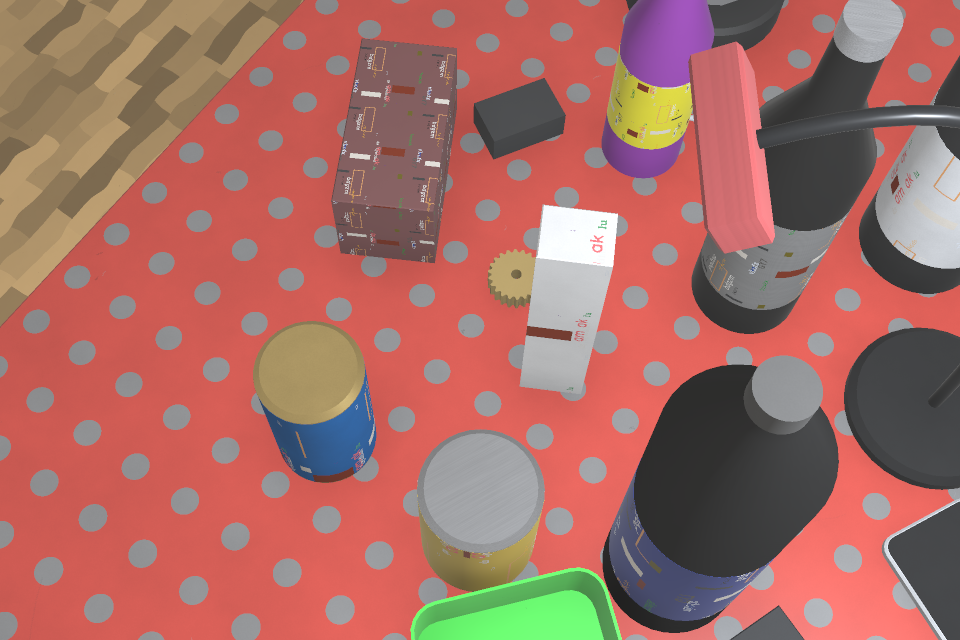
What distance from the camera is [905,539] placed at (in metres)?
0.794

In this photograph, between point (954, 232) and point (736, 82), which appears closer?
point (736, 82)

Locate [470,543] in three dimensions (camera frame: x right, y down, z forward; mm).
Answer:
(-5, 126, 684)

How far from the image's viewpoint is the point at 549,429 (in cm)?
83.0

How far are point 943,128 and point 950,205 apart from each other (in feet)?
0.191

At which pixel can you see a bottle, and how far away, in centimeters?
(804,179), 68.7 centimeters

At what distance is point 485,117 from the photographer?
90.7cm

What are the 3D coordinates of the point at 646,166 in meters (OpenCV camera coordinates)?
(0.124, -0.114, 0.901)

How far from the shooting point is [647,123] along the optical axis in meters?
0.851

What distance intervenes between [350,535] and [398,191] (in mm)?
231

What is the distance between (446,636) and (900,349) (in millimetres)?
368

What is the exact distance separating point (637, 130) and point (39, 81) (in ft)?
3.978

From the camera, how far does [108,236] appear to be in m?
0.887

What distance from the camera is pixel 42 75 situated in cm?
178.7

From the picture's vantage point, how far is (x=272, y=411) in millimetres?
706

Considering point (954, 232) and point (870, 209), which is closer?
point (954, 232)

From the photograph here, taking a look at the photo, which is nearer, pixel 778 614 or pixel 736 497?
pixel 736 497

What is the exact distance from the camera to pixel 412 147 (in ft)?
2.737
